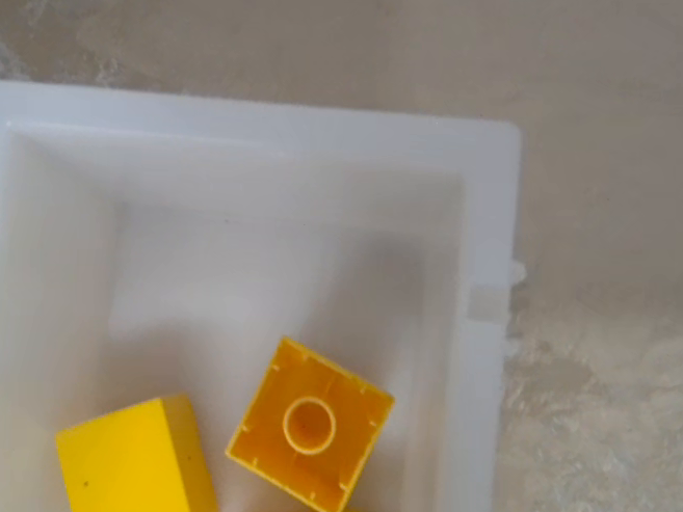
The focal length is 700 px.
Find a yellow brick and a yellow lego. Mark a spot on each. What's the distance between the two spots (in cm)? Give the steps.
Yellow brick: at (314, 419), depth: about 18.0 cm
Yellow lego: at (134, 466), depth: about 19.0 cm
Gap in the image plane: about 5.0 cm
Depth gap = 19.0 - 18.0 = 1.0 cm
Straight-line distance = sqrt(gap in the image plane^2 + depth gap^2) = sqrt(5.0^2 + 1.0^2) = 5.1 cm
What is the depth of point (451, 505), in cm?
13.6
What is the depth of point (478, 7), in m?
0.227
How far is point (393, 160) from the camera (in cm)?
14.5
